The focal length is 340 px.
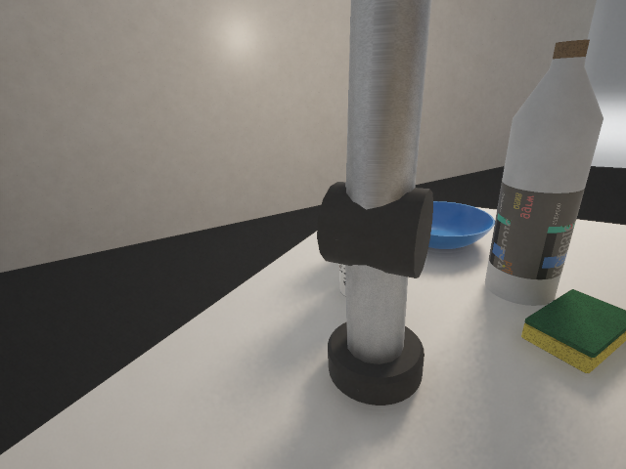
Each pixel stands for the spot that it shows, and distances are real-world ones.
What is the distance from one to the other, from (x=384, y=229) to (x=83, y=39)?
261.2cm

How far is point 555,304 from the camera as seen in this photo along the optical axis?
0.41m

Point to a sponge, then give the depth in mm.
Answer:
[577, 329], 370 mm

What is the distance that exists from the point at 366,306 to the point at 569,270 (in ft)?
1.35

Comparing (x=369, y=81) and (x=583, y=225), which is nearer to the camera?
(x=369, y=81)

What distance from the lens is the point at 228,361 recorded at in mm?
396

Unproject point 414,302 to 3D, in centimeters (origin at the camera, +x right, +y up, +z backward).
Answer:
(14.0, -9.4, -47.8)

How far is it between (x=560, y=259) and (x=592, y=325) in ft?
0.29

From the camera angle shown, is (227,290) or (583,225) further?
(227,290)

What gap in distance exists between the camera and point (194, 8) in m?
2.27

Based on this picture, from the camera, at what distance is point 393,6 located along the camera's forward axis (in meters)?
0.23

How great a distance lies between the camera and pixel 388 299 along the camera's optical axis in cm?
30.3

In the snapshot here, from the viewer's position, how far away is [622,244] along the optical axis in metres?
0.59

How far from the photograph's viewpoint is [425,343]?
1.323 feet

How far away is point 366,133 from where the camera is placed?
258 mm

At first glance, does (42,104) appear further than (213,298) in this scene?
Yes

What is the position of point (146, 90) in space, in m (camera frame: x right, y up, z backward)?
(-1.122, 0.970, -2.318)

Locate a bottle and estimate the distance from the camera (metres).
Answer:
(544, 180), 0.393 metres

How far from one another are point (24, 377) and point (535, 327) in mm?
1851
